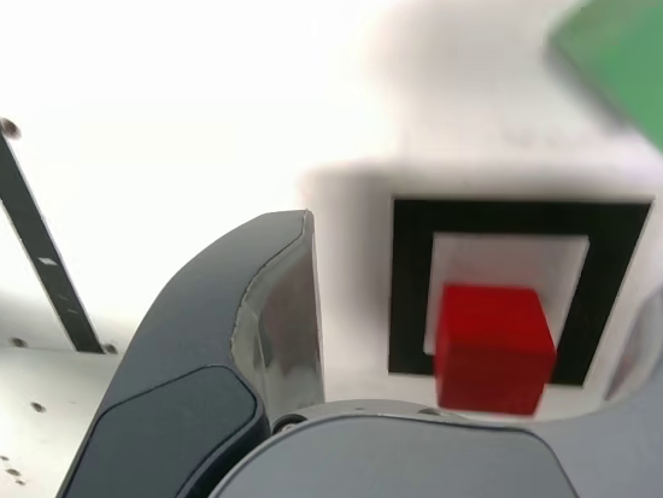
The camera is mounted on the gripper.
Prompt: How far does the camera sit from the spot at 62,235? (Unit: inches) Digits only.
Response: 9.0

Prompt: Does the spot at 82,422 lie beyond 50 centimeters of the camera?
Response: No.

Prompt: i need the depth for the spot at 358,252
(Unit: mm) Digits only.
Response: 213

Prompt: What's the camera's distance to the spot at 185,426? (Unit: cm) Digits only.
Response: 6.5

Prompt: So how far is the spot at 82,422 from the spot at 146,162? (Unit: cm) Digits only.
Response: 22.6

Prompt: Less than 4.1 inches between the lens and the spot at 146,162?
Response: No.

